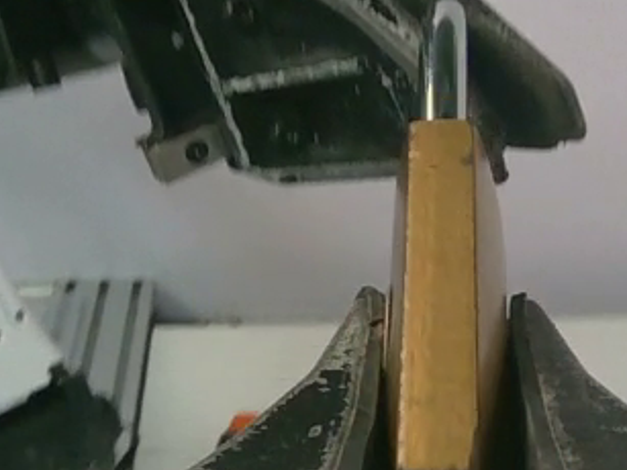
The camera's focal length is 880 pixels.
Query: Which one's nearer, the held padlock at (442, 236) or the spot at pixel (589, 319)?
Result: The held padlock at (442, 236)
Query: Looking at this photo, what's the depth of the spot at pixel (382, 27)?
Result: 0.166 m
Query: Please tell me the depth of the spot at pixel (33, 199) as seen from the camera.
Result: 0.842 m
Query: I want to know how far the spot at pixel (335, 250) is from the camera.
Result: 0.885 m
Query: Estimate the true distance between the held padlock at (442, 236) and the spot at pixel (27, 225).
Result: 0.794 m
